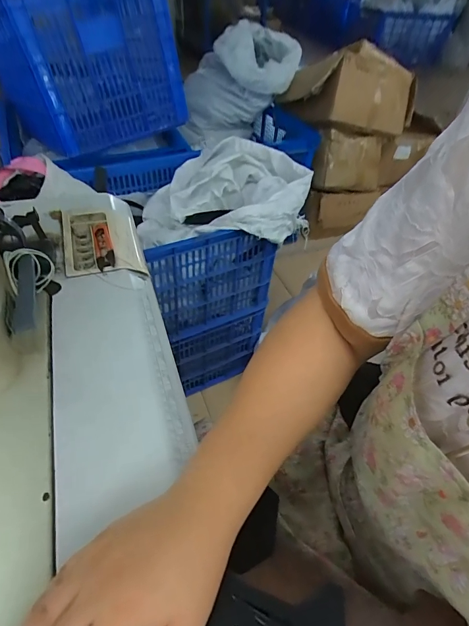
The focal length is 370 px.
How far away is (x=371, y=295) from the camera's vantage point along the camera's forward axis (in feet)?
0.939

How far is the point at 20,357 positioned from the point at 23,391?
0.037 metres

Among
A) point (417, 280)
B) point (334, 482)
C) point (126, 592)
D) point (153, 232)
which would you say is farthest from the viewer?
point (153, 232)

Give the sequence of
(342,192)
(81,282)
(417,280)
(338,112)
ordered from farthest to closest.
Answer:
(342,192) > (338,112) > (81,282) > (417,280)

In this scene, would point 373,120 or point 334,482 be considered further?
point 373,120

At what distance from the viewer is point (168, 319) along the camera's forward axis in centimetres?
89.1

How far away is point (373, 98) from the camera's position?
142.8cm

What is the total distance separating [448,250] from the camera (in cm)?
23.1

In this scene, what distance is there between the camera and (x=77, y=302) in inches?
17.96

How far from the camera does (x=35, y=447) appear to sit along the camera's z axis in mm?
322

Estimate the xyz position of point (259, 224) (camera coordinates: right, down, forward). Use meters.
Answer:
(0.055, -0.193, 0.813)

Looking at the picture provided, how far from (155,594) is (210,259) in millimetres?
687

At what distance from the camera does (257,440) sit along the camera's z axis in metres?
0.285

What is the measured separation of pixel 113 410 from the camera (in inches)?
19.17

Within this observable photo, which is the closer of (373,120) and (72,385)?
(72,385)

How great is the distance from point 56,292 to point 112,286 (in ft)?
0.218

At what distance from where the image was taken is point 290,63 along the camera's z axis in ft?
5.098

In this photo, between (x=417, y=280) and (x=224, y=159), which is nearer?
(x=417, y=280)

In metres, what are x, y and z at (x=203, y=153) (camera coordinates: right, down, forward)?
(-0.084, -0.429, 1.008)

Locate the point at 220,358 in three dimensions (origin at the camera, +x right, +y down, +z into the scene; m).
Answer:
(-0.042, 0.135, 1.115)

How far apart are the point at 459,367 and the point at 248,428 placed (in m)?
0.152

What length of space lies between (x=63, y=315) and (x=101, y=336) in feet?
0.168

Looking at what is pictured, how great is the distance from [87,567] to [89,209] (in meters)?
0.474
